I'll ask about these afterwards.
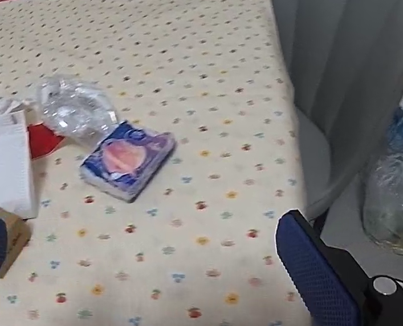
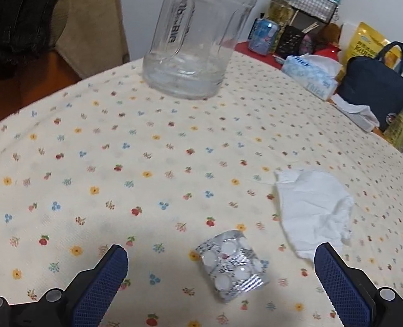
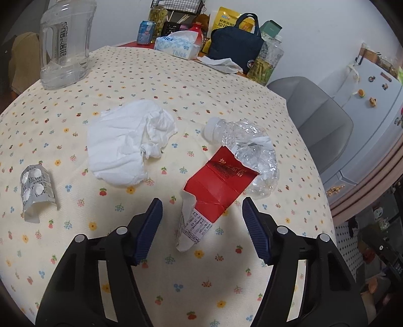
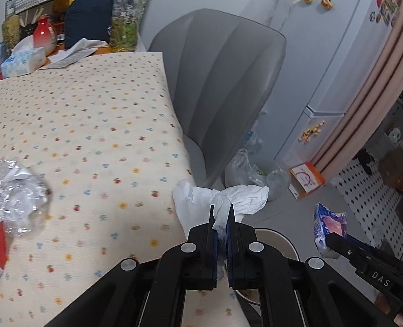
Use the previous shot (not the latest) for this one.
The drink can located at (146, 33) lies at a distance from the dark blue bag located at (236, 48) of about 374 millimetres.
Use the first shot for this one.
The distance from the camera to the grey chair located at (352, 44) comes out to 635 millimetres.
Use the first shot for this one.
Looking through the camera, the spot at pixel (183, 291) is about 225 millimetres away.
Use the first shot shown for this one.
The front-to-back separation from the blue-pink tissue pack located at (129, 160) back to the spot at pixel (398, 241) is 702 millimetres.
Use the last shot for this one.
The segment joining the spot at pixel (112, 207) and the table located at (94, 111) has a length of 174 millimetres.
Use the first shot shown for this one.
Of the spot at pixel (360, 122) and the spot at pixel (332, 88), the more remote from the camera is the spot at pixel (332, 88).
